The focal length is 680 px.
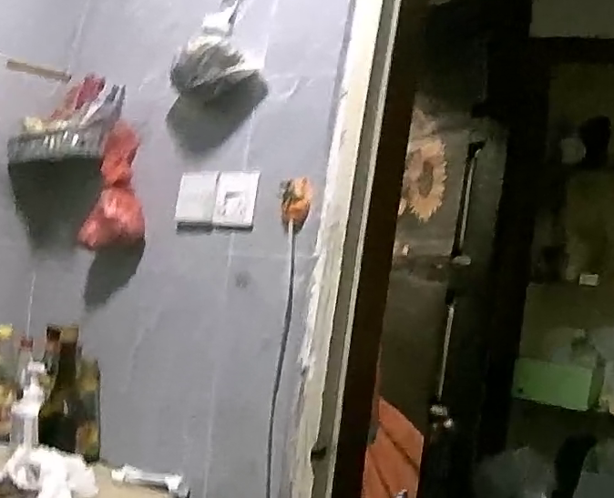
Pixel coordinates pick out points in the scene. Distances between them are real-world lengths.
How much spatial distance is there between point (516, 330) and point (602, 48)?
39.76 inches

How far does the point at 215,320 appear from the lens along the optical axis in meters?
1.159

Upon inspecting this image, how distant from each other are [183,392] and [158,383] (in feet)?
0.220

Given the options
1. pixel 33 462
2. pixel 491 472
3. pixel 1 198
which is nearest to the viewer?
pixel 33 462

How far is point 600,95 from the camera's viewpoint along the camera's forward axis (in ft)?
6.924

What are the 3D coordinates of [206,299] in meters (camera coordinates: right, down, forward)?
(-0.176, 0.085, 1.177)

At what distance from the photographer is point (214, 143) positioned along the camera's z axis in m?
1.221

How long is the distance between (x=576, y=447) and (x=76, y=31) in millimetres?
1807

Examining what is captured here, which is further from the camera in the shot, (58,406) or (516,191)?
(516,191)

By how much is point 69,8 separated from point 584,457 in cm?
187.3

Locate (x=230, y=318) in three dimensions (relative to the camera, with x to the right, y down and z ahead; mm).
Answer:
(-131, 115, 1143)

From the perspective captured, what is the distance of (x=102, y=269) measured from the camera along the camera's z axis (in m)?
1.343

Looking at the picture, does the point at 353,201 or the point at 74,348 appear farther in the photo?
the point at 74,348

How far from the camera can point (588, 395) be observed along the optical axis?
1893 mm

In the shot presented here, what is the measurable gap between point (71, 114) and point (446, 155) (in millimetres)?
1032

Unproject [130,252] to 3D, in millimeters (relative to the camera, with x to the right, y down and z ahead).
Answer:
(-345, -2, 1300)

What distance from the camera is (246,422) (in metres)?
1.096

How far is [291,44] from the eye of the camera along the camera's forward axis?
3.823ft

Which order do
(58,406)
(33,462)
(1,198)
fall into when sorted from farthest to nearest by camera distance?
(1,198) → (58,406) → (33,462)

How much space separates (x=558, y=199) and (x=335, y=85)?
1277mm

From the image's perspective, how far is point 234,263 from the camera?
1.154 metres

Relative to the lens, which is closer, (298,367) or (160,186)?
(298,367)

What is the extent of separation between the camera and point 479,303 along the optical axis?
1.735 metres
